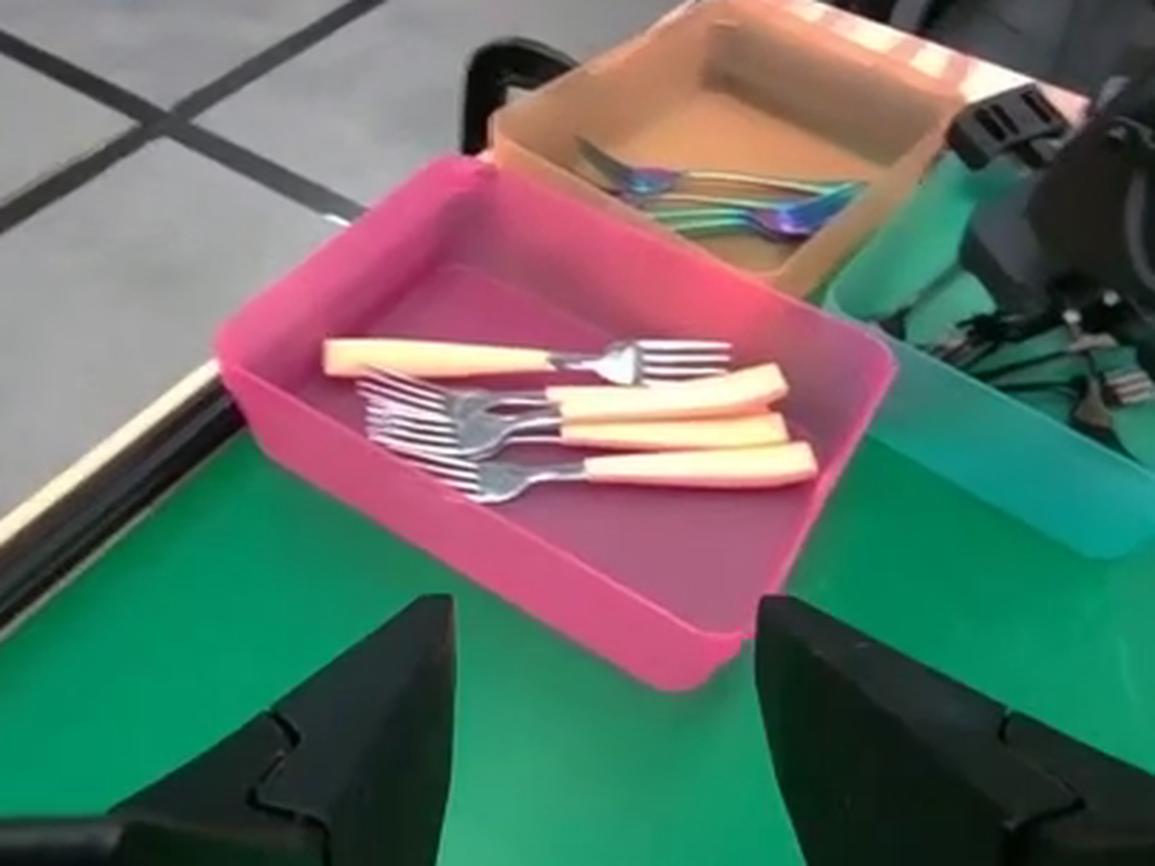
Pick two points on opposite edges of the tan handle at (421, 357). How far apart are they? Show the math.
Real size ≈ 11.2 cm
Edges: (324, 357), (549, 357)
Size in the image = 549 - 324 = 225 px
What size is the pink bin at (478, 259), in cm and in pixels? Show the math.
Real size ≈ 26.6 cm
Edges: (319, 250), (804, 534)
Size in the image = sqrt((804 - 319)^2 + (534 - 250)^2) = 562 px
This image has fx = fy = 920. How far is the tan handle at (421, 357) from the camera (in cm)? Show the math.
Depth = focal length * real size / size in the image = 920 * 11.2 / 225 = 45.8 cm
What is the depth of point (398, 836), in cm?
7.9
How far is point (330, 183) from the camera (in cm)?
194.7
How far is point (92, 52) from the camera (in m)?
2.19
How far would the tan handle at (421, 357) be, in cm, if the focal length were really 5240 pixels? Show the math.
Depth = focal length * real size / size in the image = 5240 * 11.2 / 225 = 260.8 cm
